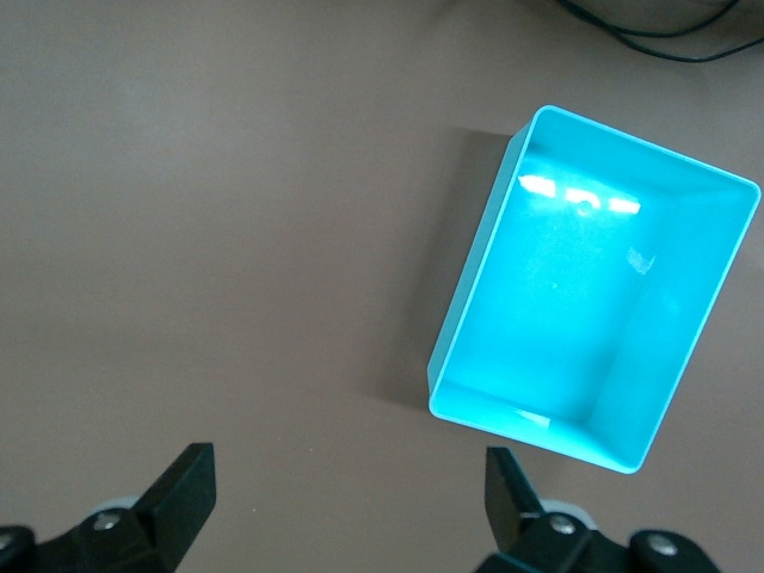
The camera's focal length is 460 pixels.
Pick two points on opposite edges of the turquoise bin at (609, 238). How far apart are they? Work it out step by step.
Physical span ≈ 31.8 cm
Edges: (529, 443), (645, 142)
Span in pixels = √((645 − 529)² + (443 − 142)²) = 323 px
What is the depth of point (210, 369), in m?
0.55
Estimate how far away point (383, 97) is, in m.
0.51
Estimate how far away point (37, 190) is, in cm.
51.1
